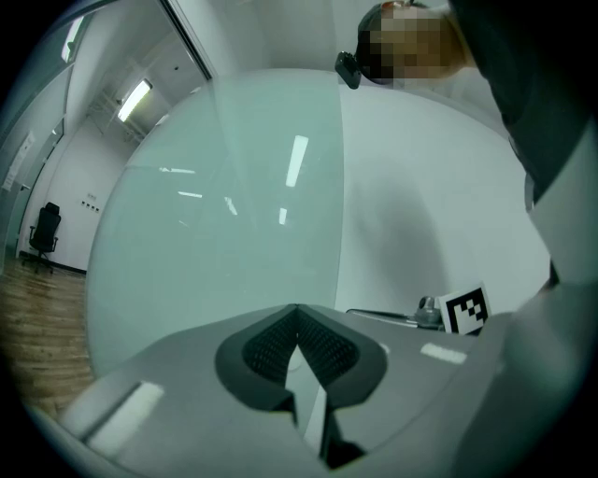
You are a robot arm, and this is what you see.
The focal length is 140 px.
what is distance of the surface at (174,297) to the camera
In inches, please. Digits only. 15.3
The surface at (251,281) — depth (inches)? Digits only. 15.6
For this image, determine the depth of the surface at (168,232). In inches, please. Digits only. 16.0
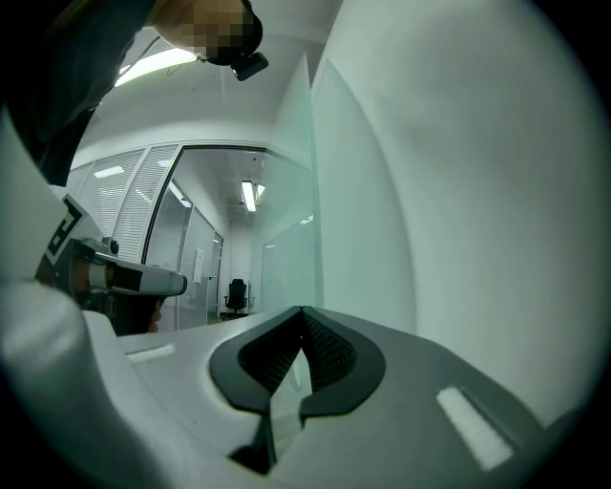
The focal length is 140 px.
what is distance of the surface at (232,180) to the camera
In inches, please. Digits only. 112.8
The surface at (229,128) — depth (inches)? Digits only. 39.0
For this image, determine the depth of the surface at (215,274). In inches, please. Digits only. 123.5
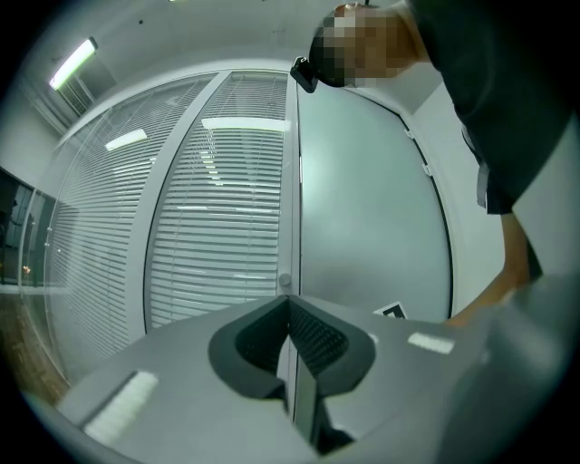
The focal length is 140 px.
what is distance of the surface at (389,204) to the camera
In inches, please. Digits only. 17.5
The surface at (356,149) — depth (inches)? Digits only. 19.1
For this image, determine the depth of the surface at (372,140). In inches, please. Digits only. 20.5
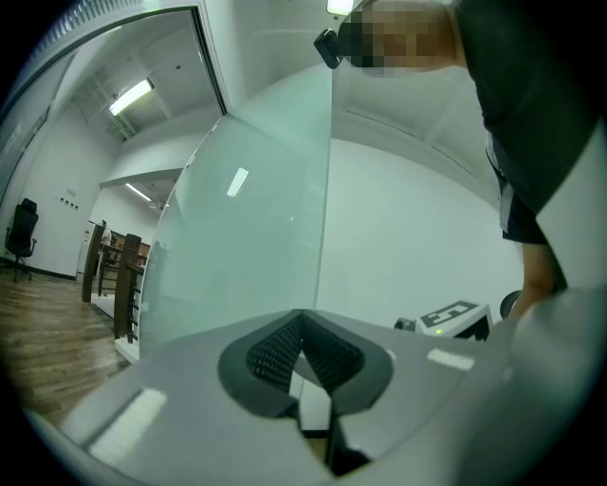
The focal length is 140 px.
what is distance of the surface at (339,173) to the camera
In inches, please. Digits only. 35.4
The surface at (362,164) — depth (inches)? Digits only. 36.6
For this image, determine the depth of the surface at (348,210). In inches, please. Digits only. 32.5
